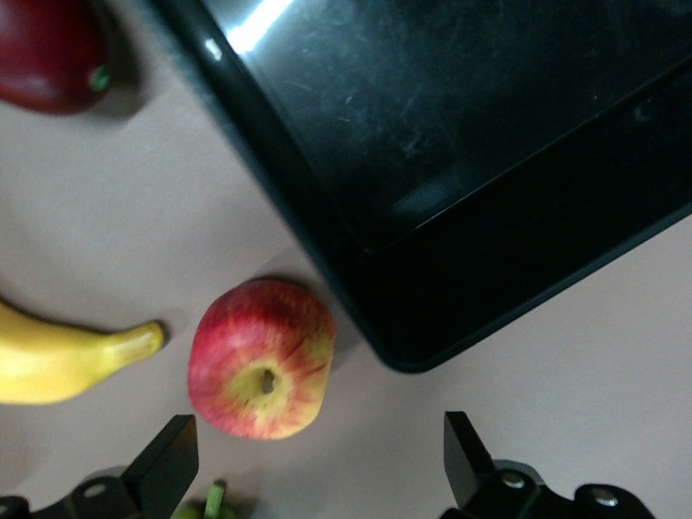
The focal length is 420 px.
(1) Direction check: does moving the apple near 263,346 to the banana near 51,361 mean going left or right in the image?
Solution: left
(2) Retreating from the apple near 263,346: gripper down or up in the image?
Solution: down
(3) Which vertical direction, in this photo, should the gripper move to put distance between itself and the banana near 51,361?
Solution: down
